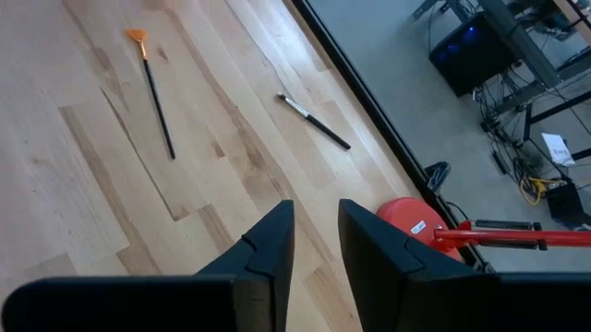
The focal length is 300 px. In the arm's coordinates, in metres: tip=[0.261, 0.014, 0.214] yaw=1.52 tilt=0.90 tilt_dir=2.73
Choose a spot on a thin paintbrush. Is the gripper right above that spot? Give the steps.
Thin paintbrush: at (138, 35)
Going straight down, the gripper lands at: (208, 277)
Error right in the image ≈ -0.122 m
Error up in the image ≈ 0.274 m
Image right, in the arm's axes = (cos(yaw), sin(yaw)) = (cos(1.52), sin(1.52)) = (0.051, 0.999)
Image up, in the arm's axes = (-sin(yaw), cos(yaw)) = (-0.999, 0.051)
Move = error right × image right + error up × image up = -0.122 × (0.051, 0.999) + 0.274 × (-0.999, 0.051) = (-0.280, -0.108) m
Goal = tip + move = (0.261, 0.014) + (-0.280, -0.108) = (-0.019, -0.094) m
Distance to move = √((-0.280)² + (-0.108)²) = 0.300 m
Lined up (within 0.02 m)? 0.300 ≥ 0.02, so no
